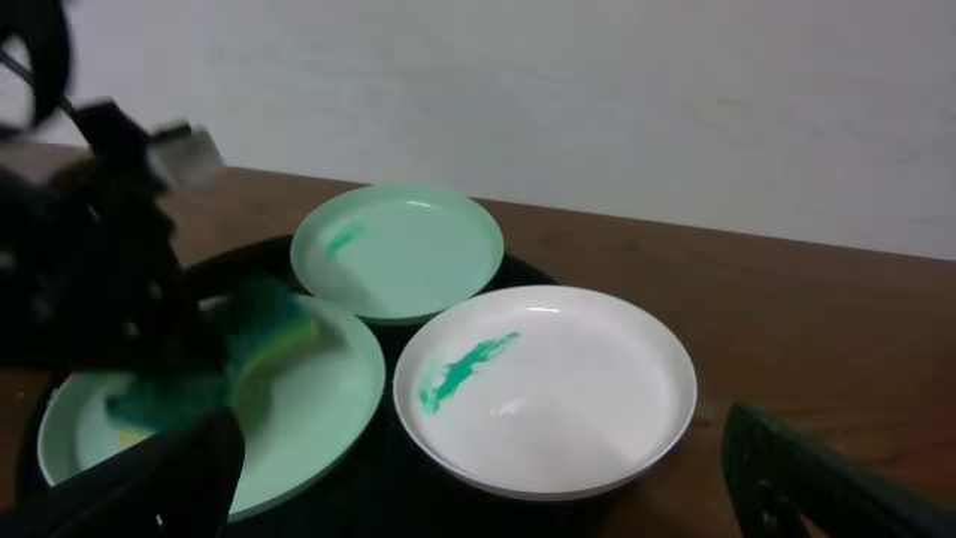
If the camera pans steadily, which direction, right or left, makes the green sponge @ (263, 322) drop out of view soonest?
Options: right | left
right
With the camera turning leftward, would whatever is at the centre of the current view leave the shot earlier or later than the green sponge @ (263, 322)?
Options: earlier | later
earlier
